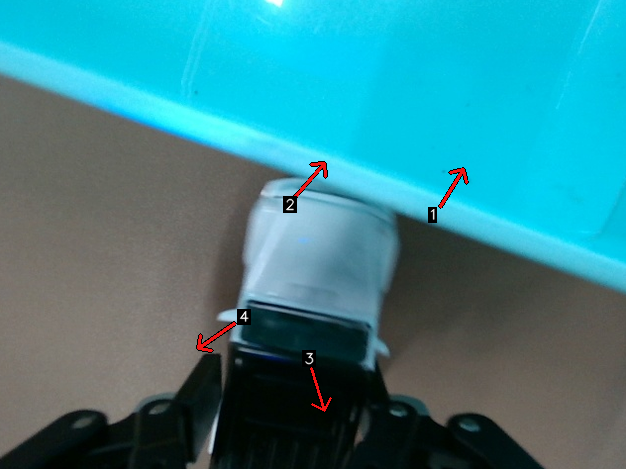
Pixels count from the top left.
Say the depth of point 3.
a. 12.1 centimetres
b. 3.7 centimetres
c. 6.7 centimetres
a.

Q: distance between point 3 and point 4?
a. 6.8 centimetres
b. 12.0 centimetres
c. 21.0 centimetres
a.

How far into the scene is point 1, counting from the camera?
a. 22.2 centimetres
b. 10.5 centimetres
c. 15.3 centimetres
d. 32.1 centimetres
c.

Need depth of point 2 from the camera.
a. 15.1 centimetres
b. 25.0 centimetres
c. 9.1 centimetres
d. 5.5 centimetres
a.

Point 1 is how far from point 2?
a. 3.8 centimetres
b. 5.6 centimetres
b.

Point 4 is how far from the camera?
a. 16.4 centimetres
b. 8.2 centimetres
a.

